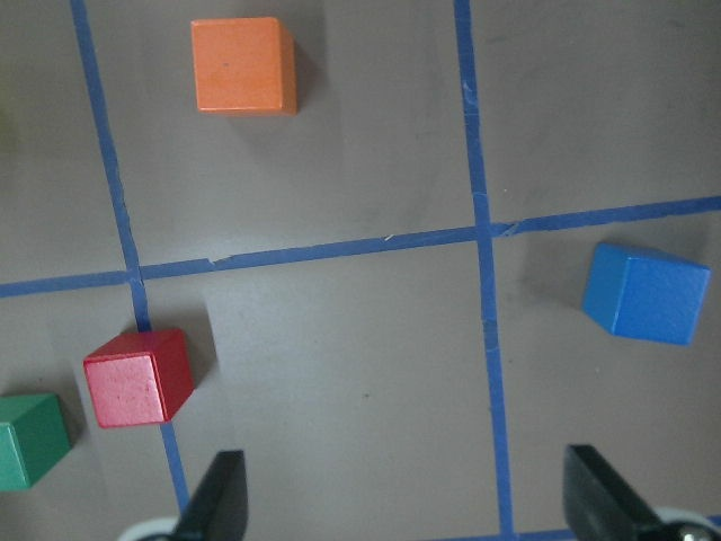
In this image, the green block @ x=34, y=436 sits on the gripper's left.
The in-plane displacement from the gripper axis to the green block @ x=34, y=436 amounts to 24.3 centimeters to the left and 8.1 centimeters down.
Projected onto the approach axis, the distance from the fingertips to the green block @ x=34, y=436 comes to 19.7 centimeters.
